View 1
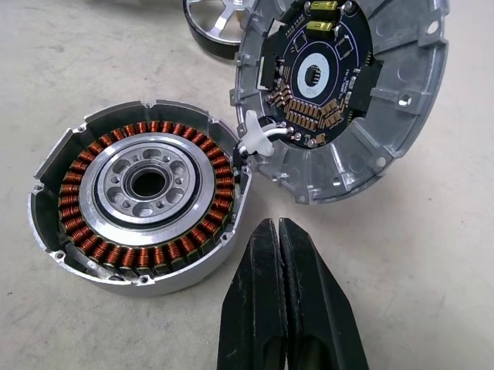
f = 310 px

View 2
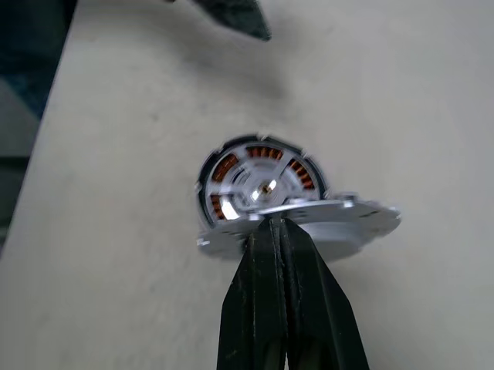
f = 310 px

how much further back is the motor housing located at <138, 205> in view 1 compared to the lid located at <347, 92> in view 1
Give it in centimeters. 2.8 cm.
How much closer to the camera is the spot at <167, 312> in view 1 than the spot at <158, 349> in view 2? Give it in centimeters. 3.8 cm.
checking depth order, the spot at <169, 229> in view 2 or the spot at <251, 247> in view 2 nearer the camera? The spot at <251, 247> in view 2.
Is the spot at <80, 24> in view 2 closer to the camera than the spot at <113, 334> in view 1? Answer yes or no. No.
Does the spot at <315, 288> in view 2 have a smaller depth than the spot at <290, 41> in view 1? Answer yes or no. Yes.
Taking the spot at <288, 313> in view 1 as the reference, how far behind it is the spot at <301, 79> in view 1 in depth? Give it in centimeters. 5.5 cm.
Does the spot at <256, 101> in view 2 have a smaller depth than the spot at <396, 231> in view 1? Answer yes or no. No.
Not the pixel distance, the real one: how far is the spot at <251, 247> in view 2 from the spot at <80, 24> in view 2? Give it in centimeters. 29.1 cm.
